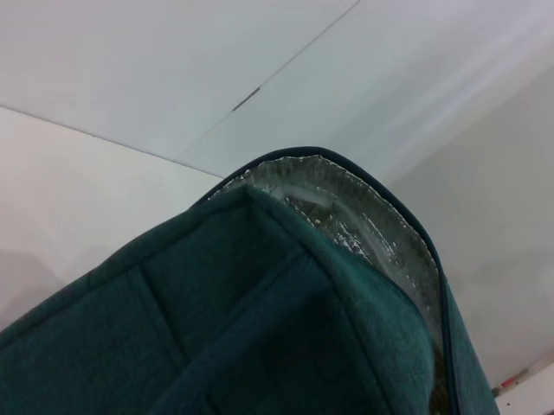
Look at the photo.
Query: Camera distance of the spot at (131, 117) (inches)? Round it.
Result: About 21 in
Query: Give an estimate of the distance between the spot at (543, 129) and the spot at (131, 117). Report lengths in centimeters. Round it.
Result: About 131 cm
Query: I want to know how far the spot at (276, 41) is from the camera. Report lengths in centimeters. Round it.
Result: About 54 cm
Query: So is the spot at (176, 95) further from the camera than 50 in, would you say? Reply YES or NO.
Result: NO
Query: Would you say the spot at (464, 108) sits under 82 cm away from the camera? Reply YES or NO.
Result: NO
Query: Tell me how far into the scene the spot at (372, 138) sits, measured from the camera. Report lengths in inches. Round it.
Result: About 41 in
